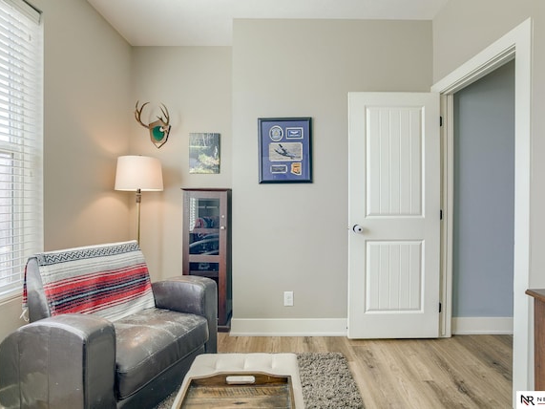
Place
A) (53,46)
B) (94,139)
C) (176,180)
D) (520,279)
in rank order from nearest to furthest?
(520,279) < (53,46) < (94,139) < (176,180)

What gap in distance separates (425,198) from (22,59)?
9.65 ft

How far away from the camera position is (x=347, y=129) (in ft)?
8.51

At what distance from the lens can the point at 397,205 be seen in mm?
2482

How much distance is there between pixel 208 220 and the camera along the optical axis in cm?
277

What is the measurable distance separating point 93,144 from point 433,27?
3.01 metres

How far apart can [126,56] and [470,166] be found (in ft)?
10.8

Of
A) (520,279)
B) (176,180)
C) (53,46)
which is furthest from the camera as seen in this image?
(176,180)

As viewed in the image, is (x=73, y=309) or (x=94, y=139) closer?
(x=73, y=309)

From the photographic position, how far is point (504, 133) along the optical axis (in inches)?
101

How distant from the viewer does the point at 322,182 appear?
8.65 ft

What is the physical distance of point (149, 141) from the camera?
3106 mm

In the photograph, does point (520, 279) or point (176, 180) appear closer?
point (520, 279)

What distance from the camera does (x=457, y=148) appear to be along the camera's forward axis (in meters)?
2.55

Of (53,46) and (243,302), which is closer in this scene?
(53,46)

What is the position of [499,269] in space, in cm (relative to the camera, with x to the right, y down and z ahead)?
(195, 55, 258)

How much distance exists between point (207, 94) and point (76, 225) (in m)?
1.68

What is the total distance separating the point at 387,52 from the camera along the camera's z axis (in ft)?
8.55

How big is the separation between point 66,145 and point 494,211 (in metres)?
3.42

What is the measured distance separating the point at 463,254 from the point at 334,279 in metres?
1.12

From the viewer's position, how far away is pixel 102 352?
52.6 inches

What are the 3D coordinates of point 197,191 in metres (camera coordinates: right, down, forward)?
(-0.67, -0.12, 2.74)

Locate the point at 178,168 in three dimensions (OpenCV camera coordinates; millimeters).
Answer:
(-948, -361, 3103)
